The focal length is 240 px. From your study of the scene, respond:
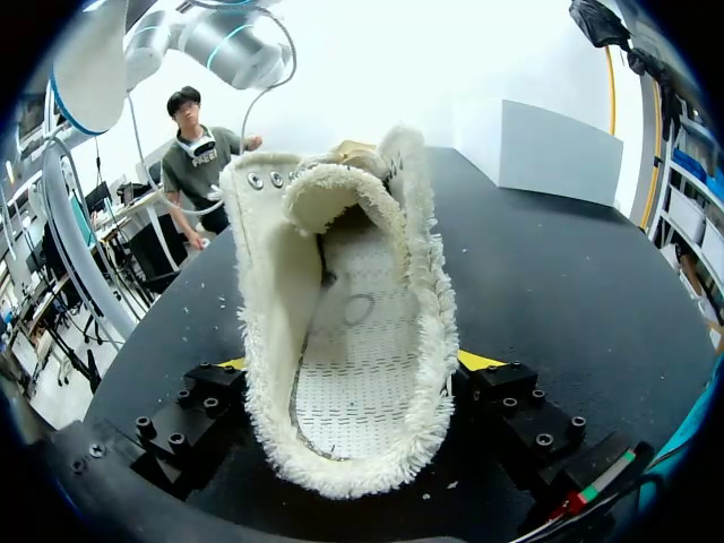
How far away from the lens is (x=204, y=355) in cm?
12.3

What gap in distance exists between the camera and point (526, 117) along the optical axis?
0.234m

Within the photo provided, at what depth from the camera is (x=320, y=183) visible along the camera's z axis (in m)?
0.096

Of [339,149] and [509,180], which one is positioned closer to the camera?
[339,149]

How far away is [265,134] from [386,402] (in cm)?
137.5

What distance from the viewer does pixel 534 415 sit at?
1.94 inches

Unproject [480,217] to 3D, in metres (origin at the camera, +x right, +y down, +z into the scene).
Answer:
(0.127, -0.056, 0.235)

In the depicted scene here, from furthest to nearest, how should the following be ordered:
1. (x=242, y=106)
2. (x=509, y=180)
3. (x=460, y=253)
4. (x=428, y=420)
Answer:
(x=242, y=106) > (x=509, y=180) > (x=460, y=253) > (x=428, y=420)

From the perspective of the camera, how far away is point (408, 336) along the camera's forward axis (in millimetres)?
115

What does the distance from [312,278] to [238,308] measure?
69mm

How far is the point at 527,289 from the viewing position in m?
0.144

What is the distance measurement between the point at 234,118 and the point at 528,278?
1.483 metres

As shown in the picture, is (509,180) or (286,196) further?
(509,180)

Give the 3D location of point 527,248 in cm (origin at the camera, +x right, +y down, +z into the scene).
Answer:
(15.2, -1.9, 18.3)

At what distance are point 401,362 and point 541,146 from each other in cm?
37.5

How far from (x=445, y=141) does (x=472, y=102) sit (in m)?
0.548

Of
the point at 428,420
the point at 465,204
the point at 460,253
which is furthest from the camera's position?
the point at 465,204

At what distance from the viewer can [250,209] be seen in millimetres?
96

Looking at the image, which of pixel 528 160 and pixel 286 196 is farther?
pixel 528 160

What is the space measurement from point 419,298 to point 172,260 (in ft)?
6.145

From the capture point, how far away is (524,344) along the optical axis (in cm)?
11.0

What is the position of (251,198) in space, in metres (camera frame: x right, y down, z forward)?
(-0.052, -0.033, 0.099)

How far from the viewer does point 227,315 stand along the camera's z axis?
152 millimetres
